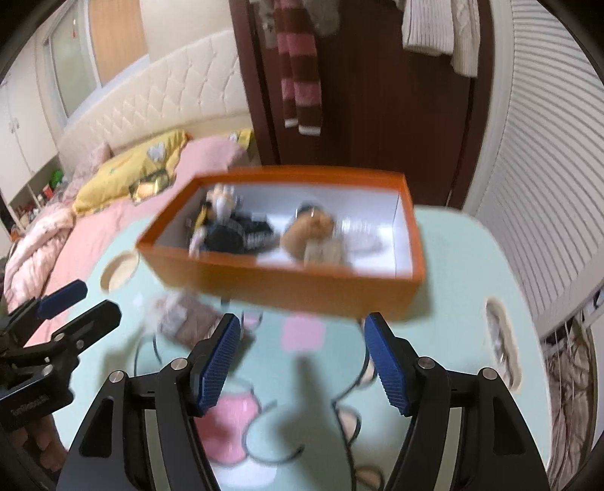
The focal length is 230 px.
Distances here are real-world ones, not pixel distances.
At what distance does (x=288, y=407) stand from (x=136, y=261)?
0.888 ft

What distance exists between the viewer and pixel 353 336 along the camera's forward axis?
17.7cm

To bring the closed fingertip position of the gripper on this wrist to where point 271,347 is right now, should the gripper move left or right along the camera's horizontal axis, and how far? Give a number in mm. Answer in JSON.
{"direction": "left", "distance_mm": 25}

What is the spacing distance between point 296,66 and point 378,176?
49.7cm

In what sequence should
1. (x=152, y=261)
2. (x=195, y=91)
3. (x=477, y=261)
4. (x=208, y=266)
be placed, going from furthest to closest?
(x=195, y=91), (x=477, y=261), (x=152, y=261), (x=208, y=266)

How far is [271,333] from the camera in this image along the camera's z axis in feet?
0.609

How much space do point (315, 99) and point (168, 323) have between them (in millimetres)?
634

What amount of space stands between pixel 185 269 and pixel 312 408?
146mm

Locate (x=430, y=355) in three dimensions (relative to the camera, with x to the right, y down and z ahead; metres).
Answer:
(0.106, 0.080, 0.155)

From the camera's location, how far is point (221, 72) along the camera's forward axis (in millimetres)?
574

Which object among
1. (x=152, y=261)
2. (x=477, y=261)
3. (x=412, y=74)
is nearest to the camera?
(x=152, y=261)

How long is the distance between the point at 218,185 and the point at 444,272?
0.276 metres

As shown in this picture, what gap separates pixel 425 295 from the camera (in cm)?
19.4

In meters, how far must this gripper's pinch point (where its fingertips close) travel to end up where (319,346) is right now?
0.058

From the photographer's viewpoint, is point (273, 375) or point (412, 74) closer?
point (273, 375)

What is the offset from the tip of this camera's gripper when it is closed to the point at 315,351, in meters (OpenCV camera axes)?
(0.010, 0.038, 0.043)

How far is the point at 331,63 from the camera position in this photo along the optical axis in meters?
0.507

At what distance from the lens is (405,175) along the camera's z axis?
0.742m

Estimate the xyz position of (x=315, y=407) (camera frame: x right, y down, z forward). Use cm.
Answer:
(1.0, 10.8, 14.1)

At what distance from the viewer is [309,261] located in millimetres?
192

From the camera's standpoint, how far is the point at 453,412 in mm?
119

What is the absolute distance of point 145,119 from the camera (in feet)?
2.432

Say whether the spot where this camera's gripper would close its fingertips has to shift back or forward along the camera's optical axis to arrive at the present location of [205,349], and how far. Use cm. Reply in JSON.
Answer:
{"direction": "back", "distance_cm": 5.0}

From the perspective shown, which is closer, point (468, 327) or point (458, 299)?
point (468, 327)

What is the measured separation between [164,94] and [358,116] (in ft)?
2.511

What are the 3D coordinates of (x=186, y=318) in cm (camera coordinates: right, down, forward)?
(-8.7, 4.7, 15.7)
